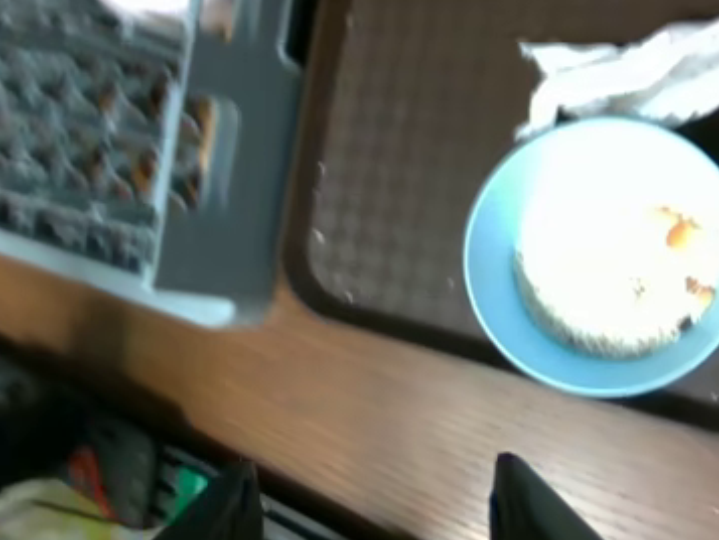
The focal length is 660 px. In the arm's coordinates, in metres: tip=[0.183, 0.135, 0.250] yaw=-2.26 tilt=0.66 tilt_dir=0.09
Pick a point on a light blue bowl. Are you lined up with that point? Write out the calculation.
Light blue bowl: at (611, 246)
Where the gripper would land, going straight down: (613, 359)
Error right in the image: about -0.003 m
Error up in the image: about 0.054 m
Image right, in the arm's axes = (cos(yaw), sin(yaw)) = (cos(-2.26), sin(-2.26)) = (-0.636, -0.772)
Image up, in the arm's axes = (-sin(yaw), cos(yaw)) = (0.772, -0.636)
Move = error right * image right + error up * image up = -0.003 * (-0.636, -0.772) + 0.054 * (0.772, -0.636) = (0.044, -0.032) m
Goal = tip + move = (0.183, 0.135) + (0.044, -0.032) = (0.227, 0.103) m
Distance to move = sqrt(0.044^2 + (-0.032)^2) = 0.054 m
Lined up (within 0.02 m)? 0.054 >= 0.02, so no
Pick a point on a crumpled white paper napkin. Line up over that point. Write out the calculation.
Crumpled white paper napkin: at (641, 71)
Where the gripper would land, going straight down: (613, 359)
Error right in the image: about 0.012 m
Error up in the image: about 0.135 m
Image right, in the arm's axes = (cos(yaw), sin(yaw)) = (cos(-2.26), sin(-2.26)) = (-0.636, -0.772)
Image up, in the arm's axes = (-sin(yaw), cos(yaw)) = (0.772, -0.636)
Move = error right * image right + error up * image up = 0.012 * (-0.636, -0.772) + 0.135 * (0.772, -0.636) = (0.097, -0.095) m
Goal = tip + move = (0.183, 0.135) + (0.097, -0.095) = (0.280, 0.040) m
Distance to move = sqrt(0.097^2 + (-0.095)^2) = 0.136 m
Already lined up (within 0.02 m)? 0.136 >= 0.02, so no
